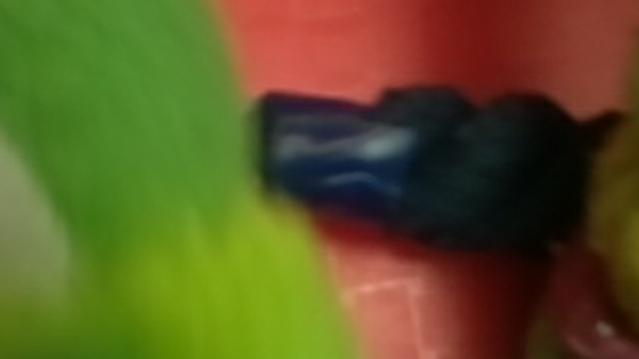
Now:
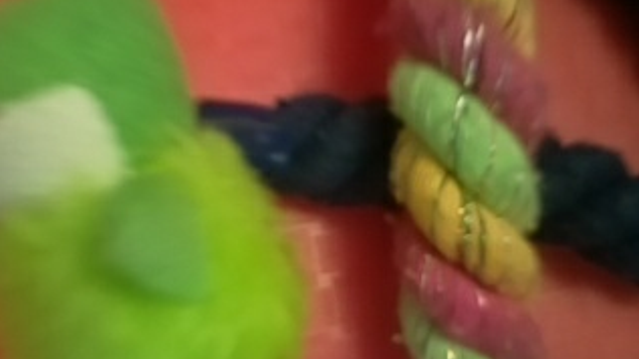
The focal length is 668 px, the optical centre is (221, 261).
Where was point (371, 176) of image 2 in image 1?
moved
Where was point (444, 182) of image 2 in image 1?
moved
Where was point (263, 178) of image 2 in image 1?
moved
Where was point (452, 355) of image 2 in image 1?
moved
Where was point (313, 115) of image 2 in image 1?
moved
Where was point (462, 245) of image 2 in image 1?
moved
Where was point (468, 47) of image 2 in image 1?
moved
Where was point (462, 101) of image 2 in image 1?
moved
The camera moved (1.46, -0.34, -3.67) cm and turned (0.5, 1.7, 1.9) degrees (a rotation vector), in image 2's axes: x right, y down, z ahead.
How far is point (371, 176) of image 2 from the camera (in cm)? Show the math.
In image 1: it moved, so can't triangulate
Estimated depth ≈ 9.0 cm
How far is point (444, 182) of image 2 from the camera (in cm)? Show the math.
In image 1: it moved, so can't triangulate
Estimated depth ≈ 7.7 cm
